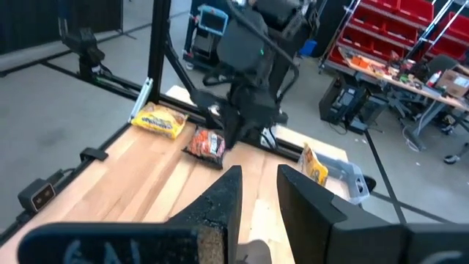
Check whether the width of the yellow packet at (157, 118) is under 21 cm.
yes
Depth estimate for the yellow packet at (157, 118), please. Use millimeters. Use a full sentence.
The yellow packet at (157, 118) lies at roughly 721 mm from the camera.
